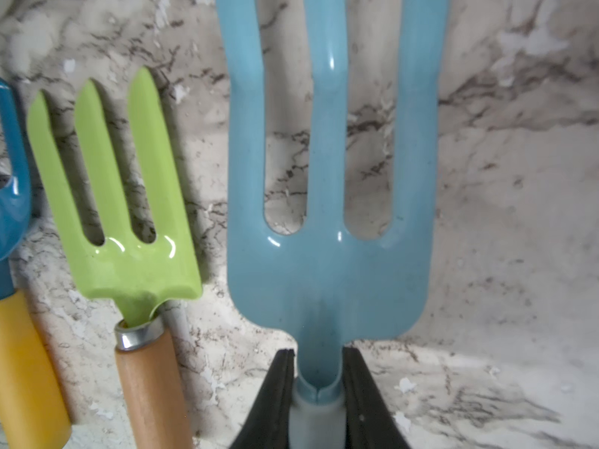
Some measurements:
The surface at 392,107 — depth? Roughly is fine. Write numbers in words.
three inches
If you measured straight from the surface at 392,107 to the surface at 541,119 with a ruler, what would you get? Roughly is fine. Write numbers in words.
two inches
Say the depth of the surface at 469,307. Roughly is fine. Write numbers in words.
four inches
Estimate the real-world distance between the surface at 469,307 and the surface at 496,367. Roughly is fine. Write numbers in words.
one inch
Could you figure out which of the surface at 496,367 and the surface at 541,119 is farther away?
the surface at 496,367
